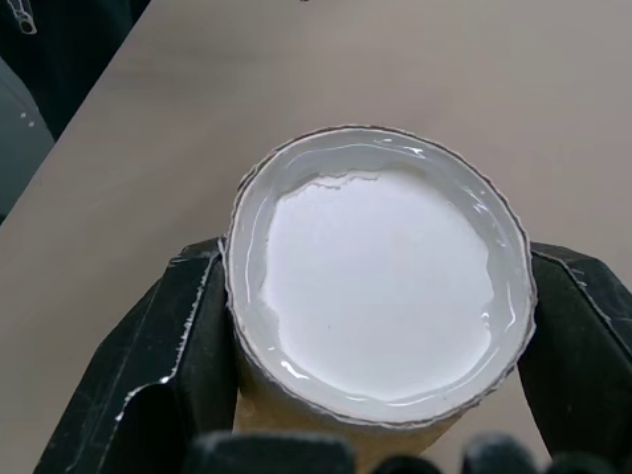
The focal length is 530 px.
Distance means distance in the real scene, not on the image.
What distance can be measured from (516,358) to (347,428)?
1.09 inches

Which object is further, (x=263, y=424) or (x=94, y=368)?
(x=263, y=424)

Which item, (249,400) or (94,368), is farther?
(249,400)

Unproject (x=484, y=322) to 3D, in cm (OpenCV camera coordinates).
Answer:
(2.6, 1.3, 8.1)

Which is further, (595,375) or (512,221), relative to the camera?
(512,221)

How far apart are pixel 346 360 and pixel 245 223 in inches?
1.12

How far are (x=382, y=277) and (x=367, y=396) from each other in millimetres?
20

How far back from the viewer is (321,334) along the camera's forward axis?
80 millimetres

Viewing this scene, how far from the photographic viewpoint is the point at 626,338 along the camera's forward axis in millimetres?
64

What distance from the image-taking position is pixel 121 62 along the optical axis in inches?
13.44

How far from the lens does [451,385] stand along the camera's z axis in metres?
0.077

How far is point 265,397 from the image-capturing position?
3.21 inches

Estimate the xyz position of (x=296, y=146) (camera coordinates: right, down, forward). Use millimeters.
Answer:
(-4, -17, 95)

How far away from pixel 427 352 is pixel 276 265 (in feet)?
0.089

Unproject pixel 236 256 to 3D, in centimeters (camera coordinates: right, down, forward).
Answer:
(-1.3, 0.3, 8.5)

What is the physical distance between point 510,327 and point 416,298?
15 mm

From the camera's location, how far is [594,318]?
0.230ft

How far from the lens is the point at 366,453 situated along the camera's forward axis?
0.249 ft

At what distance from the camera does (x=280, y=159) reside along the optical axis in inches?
3.71

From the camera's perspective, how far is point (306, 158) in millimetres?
96
